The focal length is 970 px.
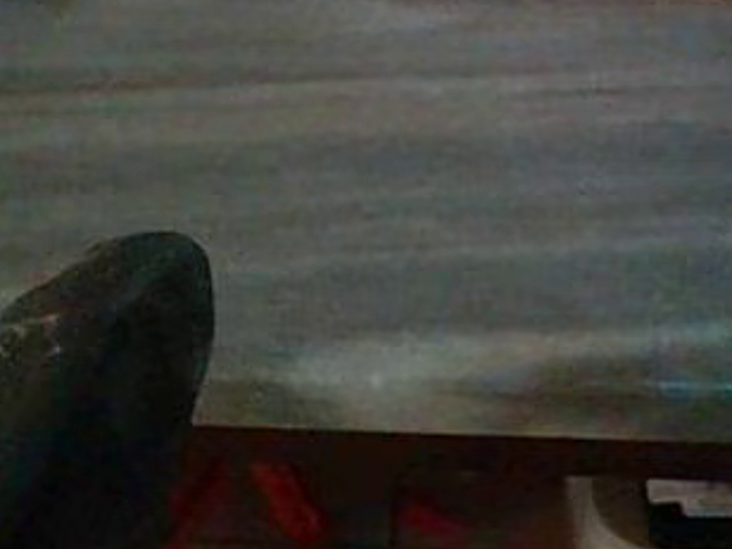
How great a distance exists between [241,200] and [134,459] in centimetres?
11.0

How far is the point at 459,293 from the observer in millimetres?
166

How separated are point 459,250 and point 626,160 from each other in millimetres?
43

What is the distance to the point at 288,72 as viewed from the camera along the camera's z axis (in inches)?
8.22

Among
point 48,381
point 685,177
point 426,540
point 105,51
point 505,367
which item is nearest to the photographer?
point 48,381

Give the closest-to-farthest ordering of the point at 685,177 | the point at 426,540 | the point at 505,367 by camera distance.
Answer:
the point at 505,367 → the point at 685,177 → the point at 426,540

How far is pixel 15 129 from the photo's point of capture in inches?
7.82

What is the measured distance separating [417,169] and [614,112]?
0.149 feet

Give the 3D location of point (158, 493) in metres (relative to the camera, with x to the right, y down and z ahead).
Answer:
(-0.017, 0.018, 0.082)

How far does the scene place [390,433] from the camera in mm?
162

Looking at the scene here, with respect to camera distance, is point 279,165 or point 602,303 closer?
point 602,303

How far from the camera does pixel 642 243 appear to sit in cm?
17.3

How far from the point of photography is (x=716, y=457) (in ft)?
0.514

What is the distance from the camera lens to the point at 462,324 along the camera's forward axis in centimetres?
16.2

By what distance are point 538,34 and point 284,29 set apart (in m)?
0.058

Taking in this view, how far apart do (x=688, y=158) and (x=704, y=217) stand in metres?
0.016

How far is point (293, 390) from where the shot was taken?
0.534ft

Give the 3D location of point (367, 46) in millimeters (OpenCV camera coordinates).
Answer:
(0, -51, 214)

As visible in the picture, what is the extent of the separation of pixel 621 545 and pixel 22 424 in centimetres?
75.2

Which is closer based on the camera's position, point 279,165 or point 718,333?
point 718,333

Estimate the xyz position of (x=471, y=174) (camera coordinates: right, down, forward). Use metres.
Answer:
(0.021, -0.019, 0.186)

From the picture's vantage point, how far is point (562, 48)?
21.3 cm

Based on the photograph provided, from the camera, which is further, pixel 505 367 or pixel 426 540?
pixel 426 540
